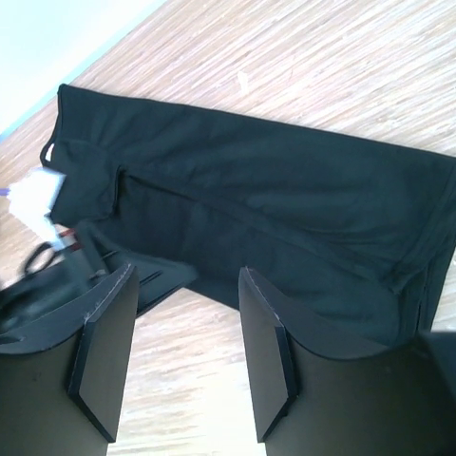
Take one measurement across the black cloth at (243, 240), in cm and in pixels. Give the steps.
Real size ≈ 20.8 cm
Endpoints: (229, 305), (271, 122)
Size in pixels = sqrt((271 - 229)^2 + (305 - 122)^2) = 188 px
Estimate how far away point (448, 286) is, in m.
0.310
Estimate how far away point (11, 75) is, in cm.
61.7
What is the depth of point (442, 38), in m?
0.334
